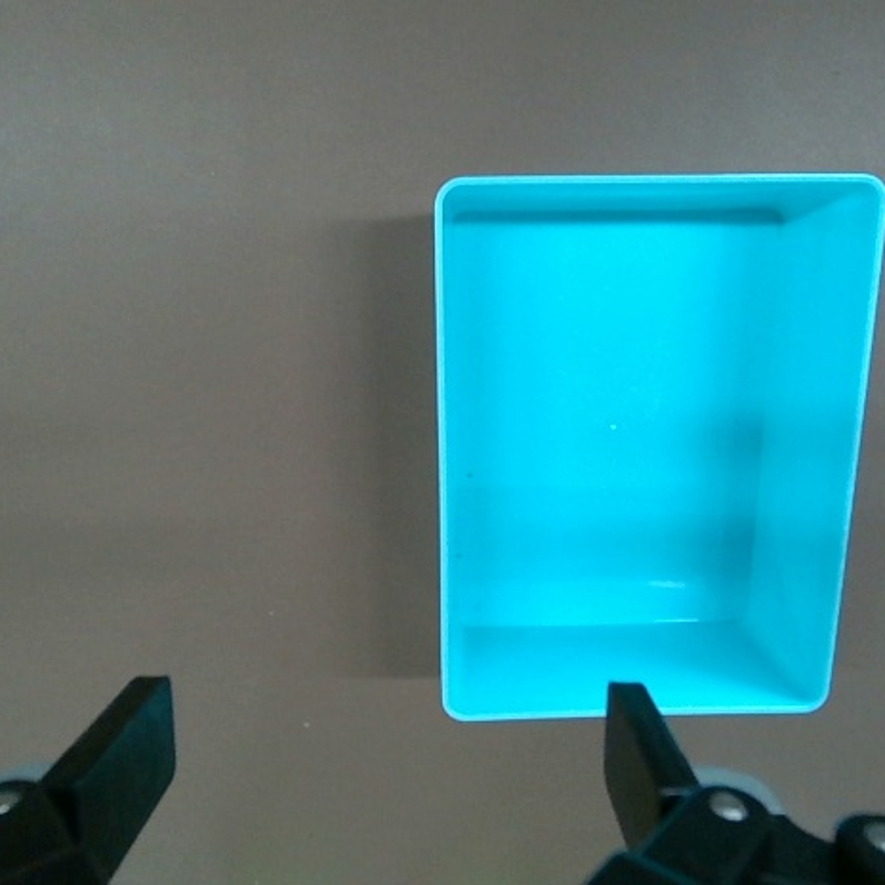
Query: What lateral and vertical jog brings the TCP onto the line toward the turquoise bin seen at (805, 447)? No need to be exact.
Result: The lateral and vertical move bringing the gripper in line with the turquoise bin seen at (805, 447) is 24 centimetres to the right and 1 centimetre up.
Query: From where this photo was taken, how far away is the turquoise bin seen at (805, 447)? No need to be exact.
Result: From where the picture was taken, the turquoise bin seen at (805, 447) is about 46 centimetres away.
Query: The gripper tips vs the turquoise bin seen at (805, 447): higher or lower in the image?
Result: The gripper tips are lower in the image.
